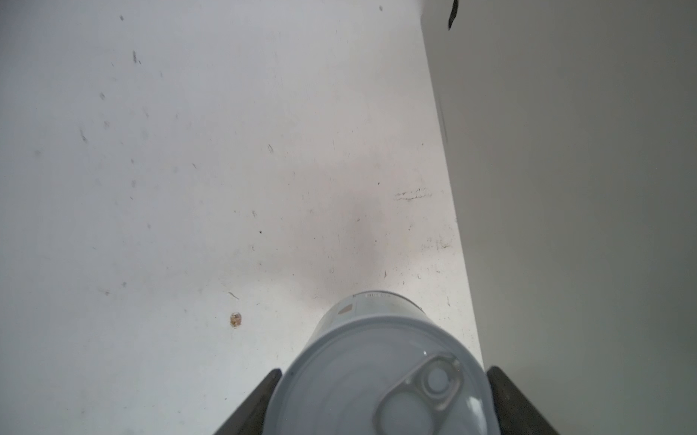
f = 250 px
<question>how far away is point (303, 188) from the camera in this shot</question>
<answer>about 0.26 m</answer>
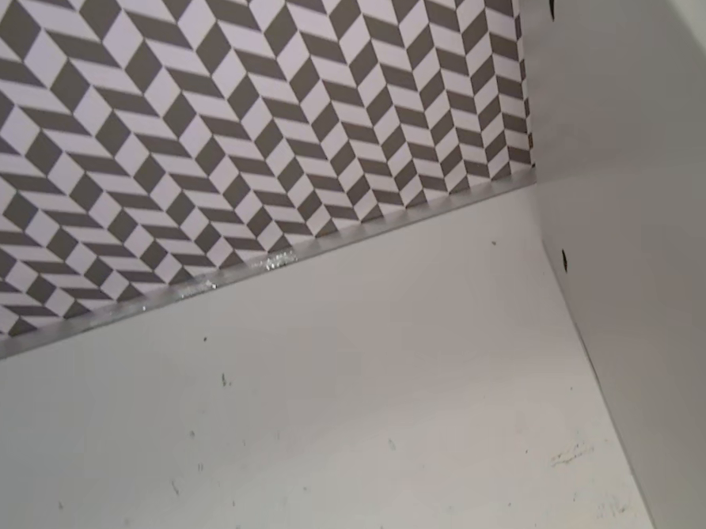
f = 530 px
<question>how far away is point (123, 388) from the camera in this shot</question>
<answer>about 0.60 m</answer>
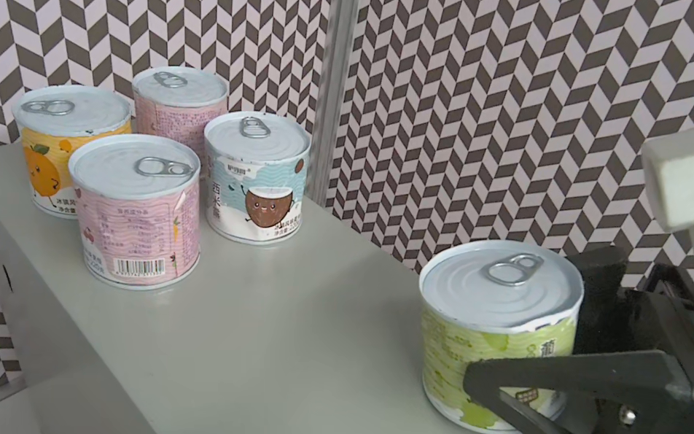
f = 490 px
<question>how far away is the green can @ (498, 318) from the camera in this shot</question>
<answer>about 0.23 m</answer>
